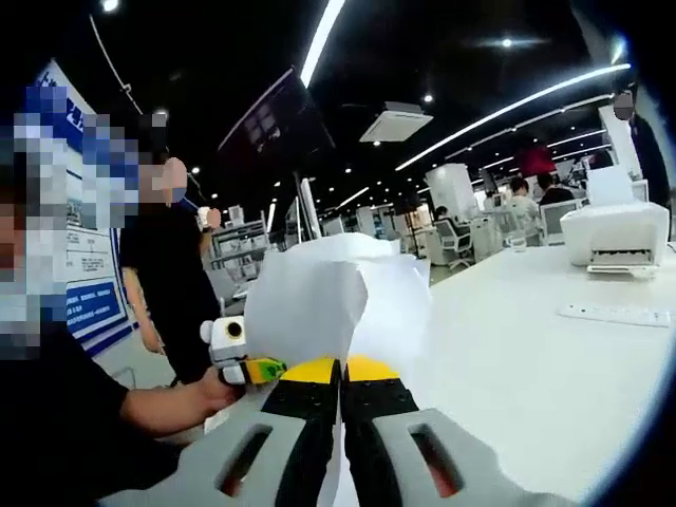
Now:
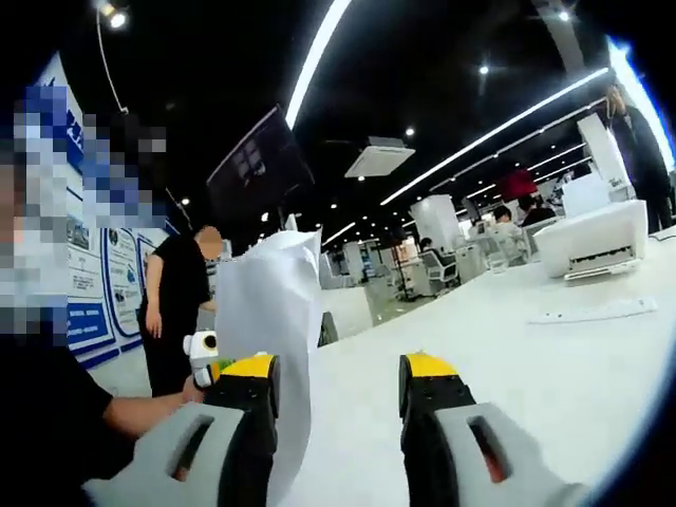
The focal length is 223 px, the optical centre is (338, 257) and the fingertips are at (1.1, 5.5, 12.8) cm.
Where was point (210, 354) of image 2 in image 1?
[235, 343]
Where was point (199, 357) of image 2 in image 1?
[222, 347]
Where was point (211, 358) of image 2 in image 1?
[238, 348]
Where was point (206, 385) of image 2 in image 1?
[238, 383]
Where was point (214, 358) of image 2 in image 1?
[242, 349]
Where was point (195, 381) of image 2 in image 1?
[222, 376]
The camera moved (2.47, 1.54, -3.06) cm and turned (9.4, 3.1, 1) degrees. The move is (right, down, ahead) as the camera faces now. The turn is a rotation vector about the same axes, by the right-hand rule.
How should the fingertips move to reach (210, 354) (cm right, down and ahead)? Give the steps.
In image 1: (235, 343)
Lens distortion: too large to triangulate
Depth: about 26.1 cm
Right of the camera: about -18.4 cm
Down from the camera: about 14.1 cm
From the fingertips = (right, down, depth) - fingertips = (-18.4, 14.1, 26.1) - (1.1, 5.5, 12.8) = (-19.5, 8.6, 13.3) cm
Is that point where the fingertips would close? no
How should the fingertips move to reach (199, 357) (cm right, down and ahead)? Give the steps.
In image 1: (222, 347)
Lens distortion: too large to triangulate
Depth: about 25.2 cm
Right of the camera: about -20.1 cm
Down from the camera: about 14.5 cm
From the fingertips = (right, down, depth) - fingertips = (-20.1, 14.5, 25.2) - (1.1, 5.5, 12.8) = (-21.2, 9.0, 12.4) cm
Is that point where the fingertips would close? no
